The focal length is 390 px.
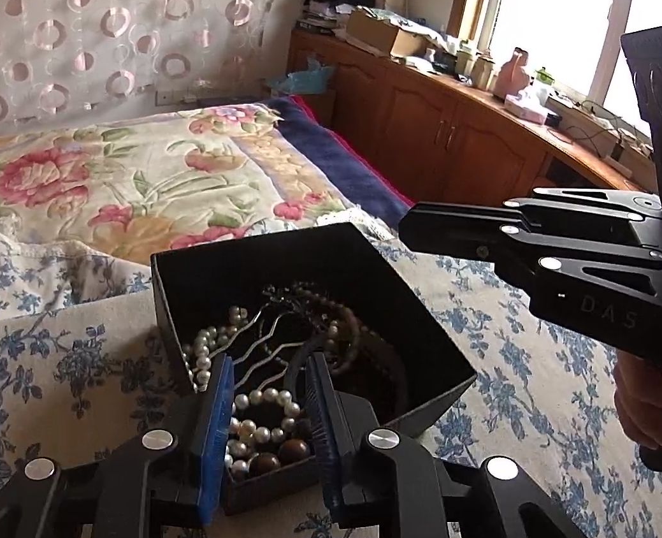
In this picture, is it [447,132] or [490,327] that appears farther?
[447,132]

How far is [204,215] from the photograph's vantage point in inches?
30.79

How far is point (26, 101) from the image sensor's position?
50.47 inches

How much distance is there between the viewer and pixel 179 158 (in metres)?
0.957

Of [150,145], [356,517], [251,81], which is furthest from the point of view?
[251,81]

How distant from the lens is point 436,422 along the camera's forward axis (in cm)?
20.5

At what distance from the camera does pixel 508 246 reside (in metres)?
0.134

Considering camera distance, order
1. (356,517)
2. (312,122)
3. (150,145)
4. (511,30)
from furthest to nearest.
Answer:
(511,30)
(312,122)
(150,145)
(356,517)

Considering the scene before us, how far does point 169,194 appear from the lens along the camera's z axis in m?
0.823

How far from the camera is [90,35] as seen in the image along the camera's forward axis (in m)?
1.301

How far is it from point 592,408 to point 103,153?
112.6cm

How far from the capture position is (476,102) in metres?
1.264

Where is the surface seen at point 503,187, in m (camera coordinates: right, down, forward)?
(0.620, -0.282, 1.284)

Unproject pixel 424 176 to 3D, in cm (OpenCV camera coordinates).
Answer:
(39.0, -37.6, 155.6)

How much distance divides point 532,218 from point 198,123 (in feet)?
3.847

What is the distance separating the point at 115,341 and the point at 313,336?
11.8 cm

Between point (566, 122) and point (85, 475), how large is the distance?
1.744 metres

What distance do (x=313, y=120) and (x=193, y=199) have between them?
25.12 inches

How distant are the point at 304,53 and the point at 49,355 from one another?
6.896 feet

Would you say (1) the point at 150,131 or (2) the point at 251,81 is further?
(2) the point at 251,81

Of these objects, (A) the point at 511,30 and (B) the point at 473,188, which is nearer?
(B) the point at 473,188

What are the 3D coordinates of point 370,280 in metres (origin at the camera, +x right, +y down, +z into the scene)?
(0.024, 0.007, 0.240)

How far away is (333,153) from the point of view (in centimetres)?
114.6
